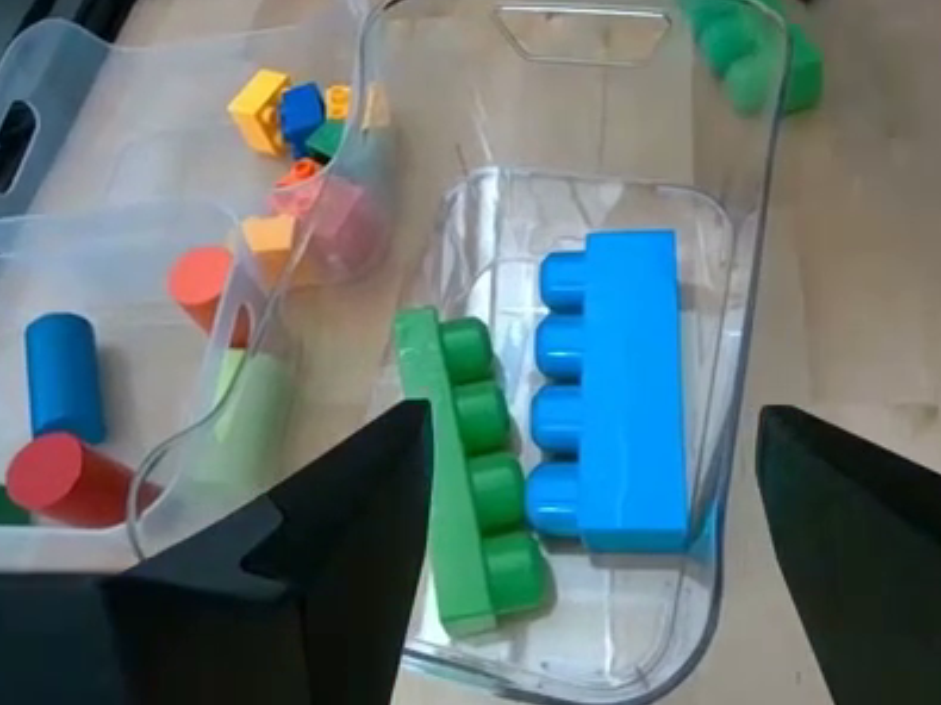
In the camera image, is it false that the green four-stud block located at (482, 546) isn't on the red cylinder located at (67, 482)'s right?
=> yes
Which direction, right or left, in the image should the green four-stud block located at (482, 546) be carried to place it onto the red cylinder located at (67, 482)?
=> left
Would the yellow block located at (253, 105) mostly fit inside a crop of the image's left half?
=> yes
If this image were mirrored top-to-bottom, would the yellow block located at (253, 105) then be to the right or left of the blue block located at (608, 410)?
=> left
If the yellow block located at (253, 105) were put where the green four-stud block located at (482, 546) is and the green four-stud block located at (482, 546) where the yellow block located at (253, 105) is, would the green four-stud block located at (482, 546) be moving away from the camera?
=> yes
